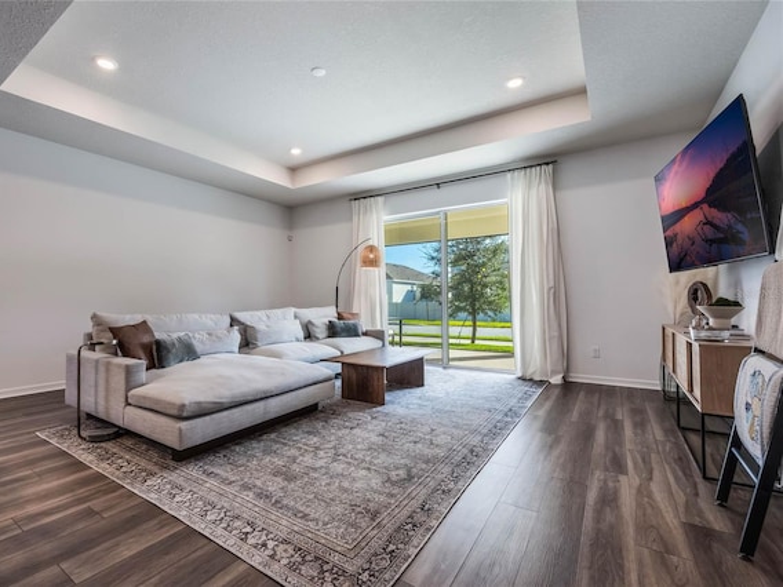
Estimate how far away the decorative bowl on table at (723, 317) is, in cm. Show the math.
Edges: (698, 308), (743, 309)
Physical size ≈ 28.5 cm
Apparent size = √((743 − 698)² + (309 − 308)²) = 45 px
Focal length ≈ 380 px
Distance = focal length × physical size ÷ apparent size = 380 × 28.5 ÷ 45 = 240.7 cm
